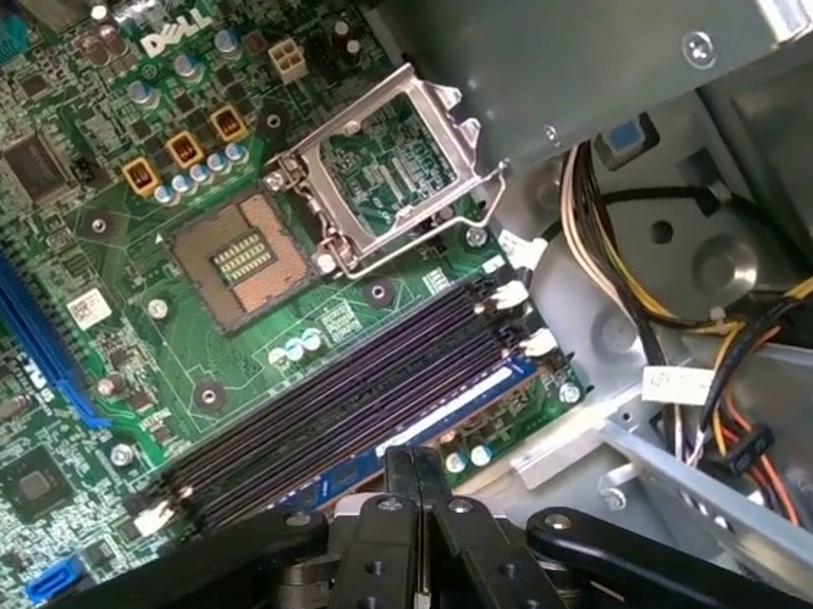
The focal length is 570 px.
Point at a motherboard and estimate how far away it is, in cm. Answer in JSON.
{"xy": [136, 290], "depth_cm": 21.0}
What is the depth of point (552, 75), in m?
0.14
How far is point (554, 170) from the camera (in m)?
0.23
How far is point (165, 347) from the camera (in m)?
0.21
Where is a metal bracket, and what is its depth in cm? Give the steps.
Position in the image: (300, 170)
Opposite edges: (325, 230), (478, 122)
Size in pixels = √((478 − 325)² + (230 − 122)²) = 187 px
Actual size ≈ 6.6 cm
Distance from the camera = focal length × actual size / size in pixels = 570 × 6.6 / 187 = 20.1 cm
